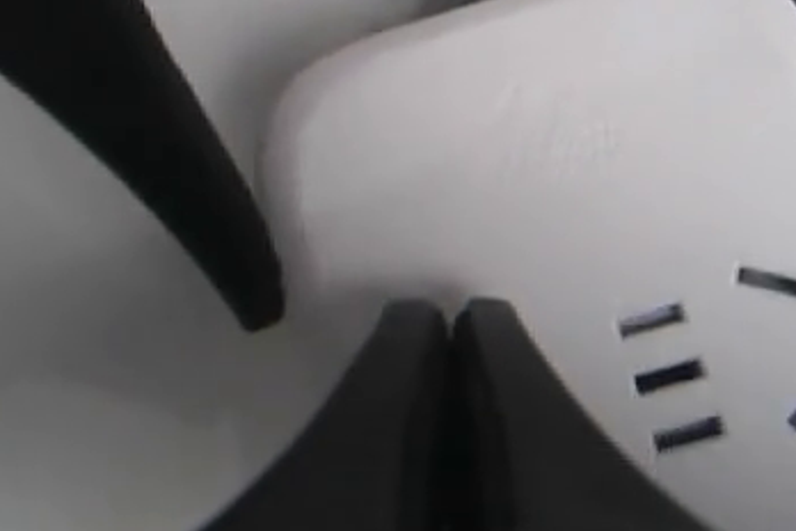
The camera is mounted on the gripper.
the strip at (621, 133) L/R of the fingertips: right
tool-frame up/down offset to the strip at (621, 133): up 3.1 cm
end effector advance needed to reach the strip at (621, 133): 1.2 cm
